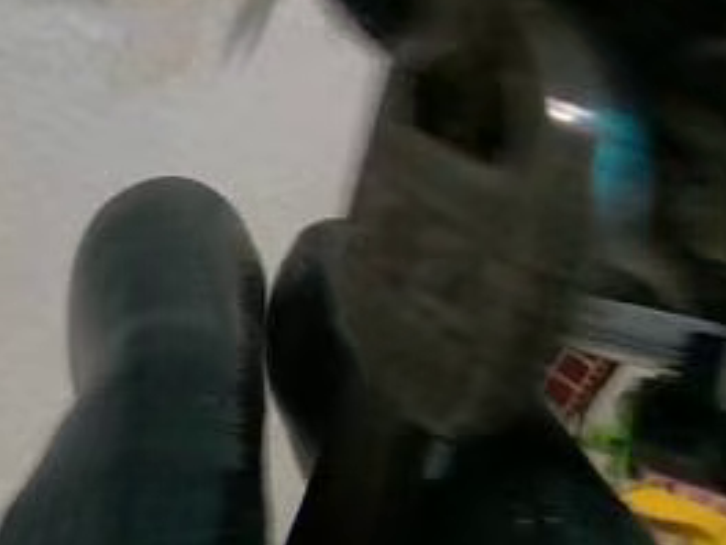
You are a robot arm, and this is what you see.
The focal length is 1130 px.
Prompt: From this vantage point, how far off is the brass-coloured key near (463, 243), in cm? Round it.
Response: 6

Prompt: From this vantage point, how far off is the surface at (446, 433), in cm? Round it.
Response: 7

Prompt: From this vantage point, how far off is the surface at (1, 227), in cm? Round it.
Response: 32

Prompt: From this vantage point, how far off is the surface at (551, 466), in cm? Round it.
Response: 7

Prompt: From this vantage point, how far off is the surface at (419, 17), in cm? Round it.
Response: 6

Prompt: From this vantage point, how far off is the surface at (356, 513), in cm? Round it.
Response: 7

